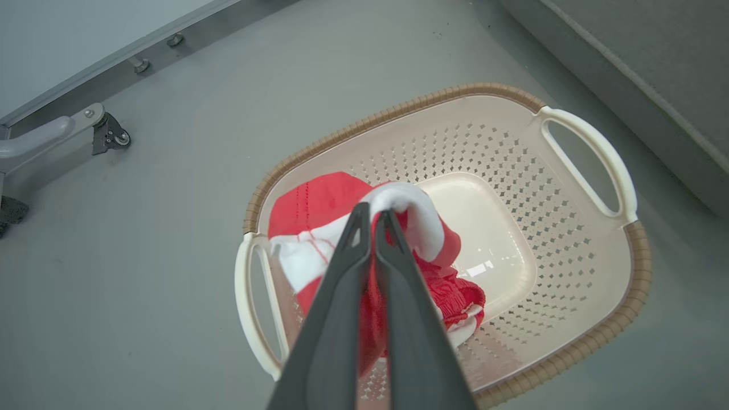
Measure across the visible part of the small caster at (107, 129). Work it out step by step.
Actual span ≈ 6.1 cm
Endpoints: (104, 114), (111, 148)
Span in pixels = √((111 − 104)² + (148 − 114)²) = 35 px
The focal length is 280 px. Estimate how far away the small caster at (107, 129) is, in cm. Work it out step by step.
Depth = focal length × actual span ÷ span in pixels = 280 × 6.1 ÷ 35 = 48.8 cm
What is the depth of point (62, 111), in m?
0.555
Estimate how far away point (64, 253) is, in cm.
48.2
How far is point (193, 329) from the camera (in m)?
0.396
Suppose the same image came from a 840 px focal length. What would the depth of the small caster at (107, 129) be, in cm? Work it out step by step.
Depth = focal length × actual span ÷ span in pixels = 840 × 6.1 ÷ 35 = 146.4 cm
